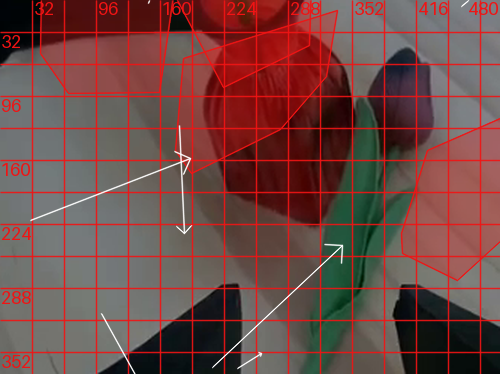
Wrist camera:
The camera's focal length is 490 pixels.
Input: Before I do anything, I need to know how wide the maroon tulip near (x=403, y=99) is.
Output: approx. 2.9 centimetres
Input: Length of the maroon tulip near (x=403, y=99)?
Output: approx. 4.5 centimetres
